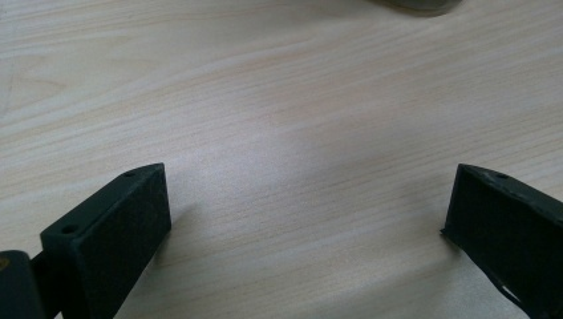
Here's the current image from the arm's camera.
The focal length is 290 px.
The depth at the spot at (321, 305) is ninety millimetres.
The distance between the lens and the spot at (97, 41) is one hundred forty-three millimetres.
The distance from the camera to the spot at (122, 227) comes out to sixty-six millimetres.
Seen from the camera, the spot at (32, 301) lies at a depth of forty-six millimetres.
